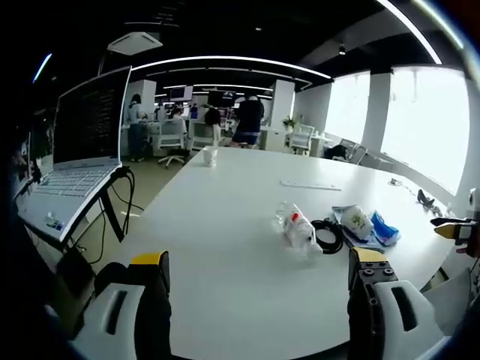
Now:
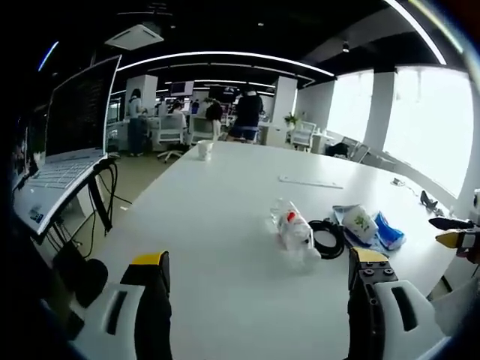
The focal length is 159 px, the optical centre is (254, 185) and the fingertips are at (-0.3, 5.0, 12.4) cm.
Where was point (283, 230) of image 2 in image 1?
[289, 229]
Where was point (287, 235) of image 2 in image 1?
[292, 233]
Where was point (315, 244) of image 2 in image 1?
[317, 240]
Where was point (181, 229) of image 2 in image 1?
[193, 233]
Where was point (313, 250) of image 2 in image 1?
[316, 245]
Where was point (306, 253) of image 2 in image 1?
[310, 248]
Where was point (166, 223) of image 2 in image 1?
[179, 227]
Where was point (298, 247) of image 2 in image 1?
[303, 244]
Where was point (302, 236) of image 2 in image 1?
[305, 234]
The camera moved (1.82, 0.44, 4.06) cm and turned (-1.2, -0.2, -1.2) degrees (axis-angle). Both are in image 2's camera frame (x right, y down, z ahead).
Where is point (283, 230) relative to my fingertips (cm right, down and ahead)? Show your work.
Same point in image 1: (289, 229)
Lens distortion: small
With the camera's turn undone = (289, 229) rotated by (1.2, 0.2, 1.2) degrees = (288, 226)
Parallax in x = 288 - 283 = 5 px, too small to triangulate
Depth ~ 30.0 cm
Right of the camera ~ 5.7 cm
Down from the camera ~ 8.9 cm
From the fingertips = (right, down, depth) - fingertips = (5.7, 8.9, 30.0) - (-0.3, 5.0, 12.4) = (6.0, 3.9, 17.6) cm
Is that point where the fingertips would close? no
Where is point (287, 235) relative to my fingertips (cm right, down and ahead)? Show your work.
Same point in image 1: (292, 233)
Lens distortion: small
With the camera's turn undone = (292, 233) rotated by (1.2, 0.2, 1.2) degrees = (291, 230)
Parallax in y = 230 - 235 = -5 px, too small to triangulate
Depth ~ 28.7 cm
Right of the camera ~ 6.2 cm
Down from the camera ~ 9.5 cm
From the fingertips = (right, down, depth) - fingertips = (6.2, 9.5, 28.7) - (-0.3, 5.0, 12.4) = (6.5, 4.5, 16.3) cm
Is that point where the fingertips would close? no
